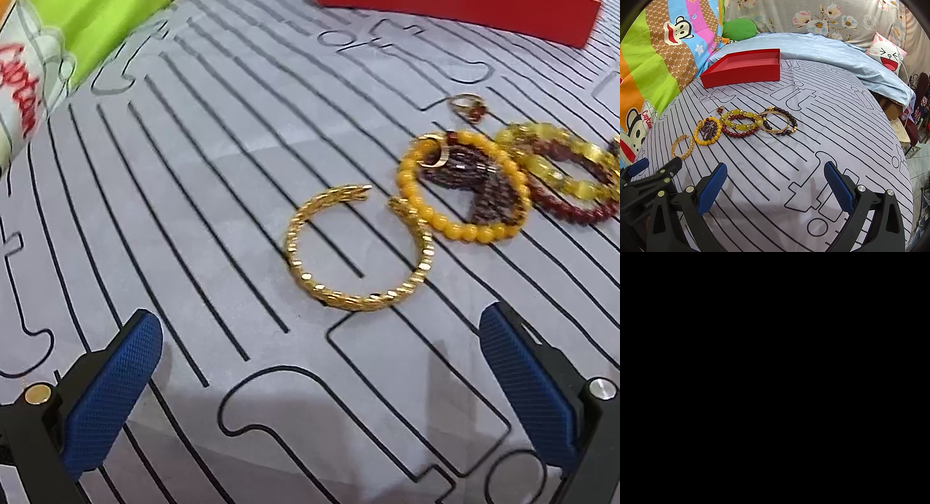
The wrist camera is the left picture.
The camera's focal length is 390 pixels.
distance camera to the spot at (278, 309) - 15.3 centimeters
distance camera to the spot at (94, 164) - 19.1 centimeters
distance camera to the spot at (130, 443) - 12.3 centimeters
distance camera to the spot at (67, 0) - 21.7 centimeters
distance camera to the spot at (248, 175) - 18.6 centimeters
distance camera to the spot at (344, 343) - 14.5 centimeters
